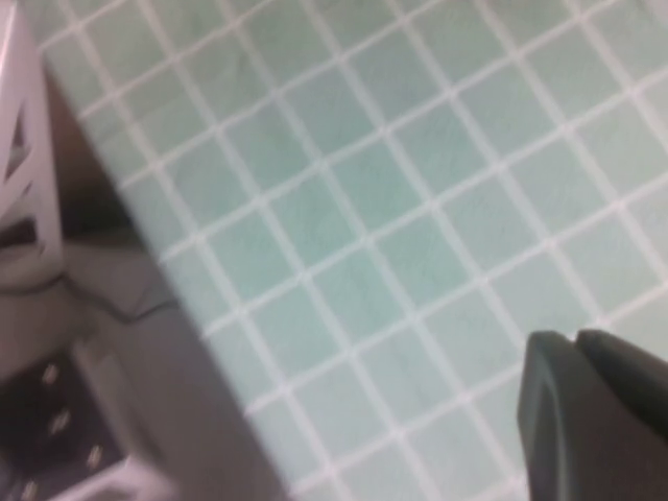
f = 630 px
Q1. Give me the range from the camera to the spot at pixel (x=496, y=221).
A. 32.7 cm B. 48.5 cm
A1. A

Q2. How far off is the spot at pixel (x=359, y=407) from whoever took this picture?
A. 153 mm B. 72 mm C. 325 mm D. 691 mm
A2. C

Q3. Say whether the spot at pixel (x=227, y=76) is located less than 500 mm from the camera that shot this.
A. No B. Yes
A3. B

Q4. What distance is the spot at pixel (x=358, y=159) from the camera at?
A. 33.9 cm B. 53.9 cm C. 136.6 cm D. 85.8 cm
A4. A

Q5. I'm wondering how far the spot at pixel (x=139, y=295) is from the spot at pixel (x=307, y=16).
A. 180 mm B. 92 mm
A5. A

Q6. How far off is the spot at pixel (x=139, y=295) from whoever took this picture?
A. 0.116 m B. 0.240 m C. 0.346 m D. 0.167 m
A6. C

